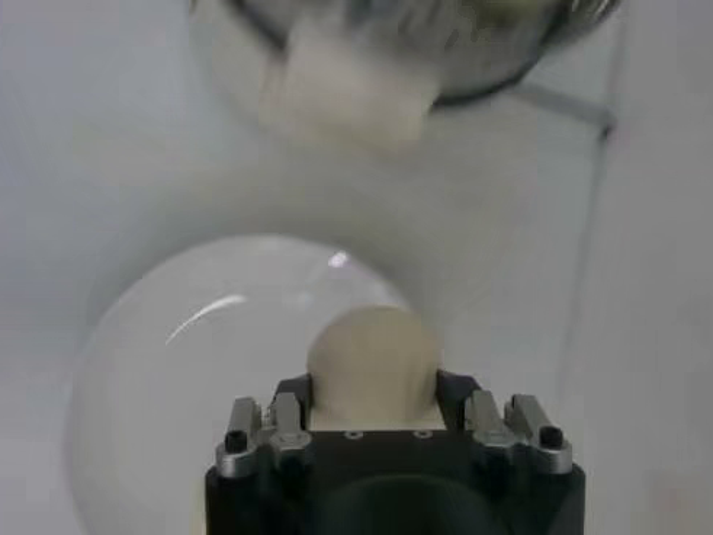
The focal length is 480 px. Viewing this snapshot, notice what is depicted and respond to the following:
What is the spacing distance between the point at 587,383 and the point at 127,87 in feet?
1.774

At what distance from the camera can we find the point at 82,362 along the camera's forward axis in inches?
14.23

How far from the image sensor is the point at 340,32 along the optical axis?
0.785ft

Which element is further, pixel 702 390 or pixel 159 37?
pixel 702 390

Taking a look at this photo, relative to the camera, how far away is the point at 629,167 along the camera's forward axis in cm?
55.2

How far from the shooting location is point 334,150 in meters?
0.451

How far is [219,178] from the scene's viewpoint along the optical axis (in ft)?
1.374

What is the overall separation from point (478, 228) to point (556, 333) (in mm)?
146

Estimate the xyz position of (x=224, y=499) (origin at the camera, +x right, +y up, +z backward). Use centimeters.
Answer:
(-3.7, -6.5, -13.3)

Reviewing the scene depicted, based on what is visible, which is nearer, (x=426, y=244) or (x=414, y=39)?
(x=414, y=39)

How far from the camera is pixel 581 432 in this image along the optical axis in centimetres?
52.0

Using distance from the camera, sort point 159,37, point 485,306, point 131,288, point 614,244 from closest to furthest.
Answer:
1. point 131,288
2. point 159,37
3. point 485,306
4. point 614,244

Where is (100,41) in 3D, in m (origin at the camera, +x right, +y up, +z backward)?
(-0.213, 0.188, -0.397)

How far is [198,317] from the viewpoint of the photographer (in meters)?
0.401

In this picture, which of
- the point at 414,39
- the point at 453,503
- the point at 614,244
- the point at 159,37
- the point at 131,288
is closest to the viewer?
the point at 453,503

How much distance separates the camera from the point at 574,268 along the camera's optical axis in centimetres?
52.7

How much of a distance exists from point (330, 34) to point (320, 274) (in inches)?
8.79

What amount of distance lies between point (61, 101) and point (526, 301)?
469 mm

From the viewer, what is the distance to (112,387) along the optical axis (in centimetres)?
37.5

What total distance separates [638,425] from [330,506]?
54.1 centimetres

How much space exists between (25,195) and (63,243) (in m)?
0.046

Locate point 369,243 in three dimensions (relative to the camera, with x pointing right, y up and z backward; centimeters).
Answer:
(1.2, 2.3, -45.7)

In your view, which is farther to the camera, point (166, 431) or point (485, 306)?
point (485, 306)
